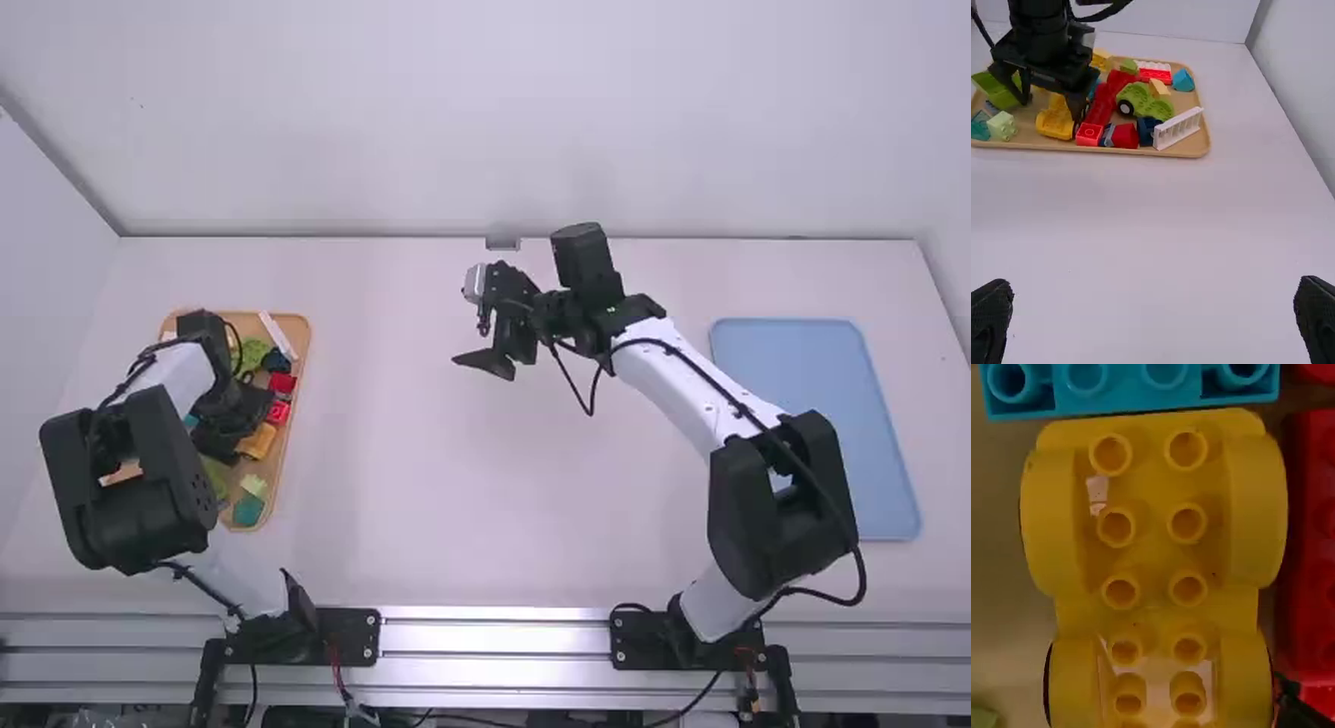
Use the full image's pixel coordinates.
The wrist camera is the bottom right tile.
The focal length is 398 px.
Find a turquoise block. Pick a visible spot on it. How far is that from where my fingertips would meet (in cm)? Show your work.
Where the fingertips would meet: pixel (1122, 721), depth ≈ 9.5 cm
Turquoise block: pixel (1127, 372), depth ≈ 8.4 cm
Forward = object depth − fingertip depth = 8.4 − 9.5 = -1.1 cm
Right of the fingertips ≈ 0.1 cm
Down from the fingertips ≈ -7.8 cm
Straight-line distance = √(forward² + right² + down²) = √((-1.1)² + 0.1² + (-7.8)²) = 7.9 cm
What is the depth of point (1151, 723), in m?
0.10
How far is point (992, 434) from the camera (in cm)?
10.9
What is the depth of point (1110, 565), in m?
0.09
